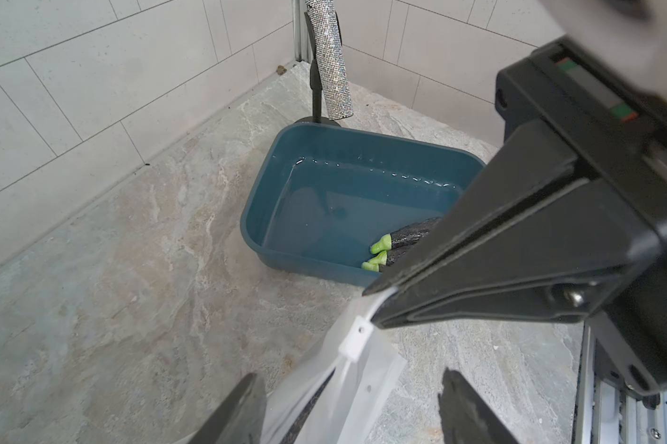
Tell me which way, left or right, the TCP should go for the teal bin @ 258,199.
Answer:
left
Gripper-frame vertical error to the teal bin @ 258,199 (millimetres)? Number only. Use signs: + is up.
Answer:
-113
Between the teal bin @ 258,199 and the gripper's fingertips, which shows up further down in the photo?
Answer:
the gripper's fingertips
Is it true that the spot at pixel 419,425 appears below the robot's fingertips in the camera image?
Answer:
yes
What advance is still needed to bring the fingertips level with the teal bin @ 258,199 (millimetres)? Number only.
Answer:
339
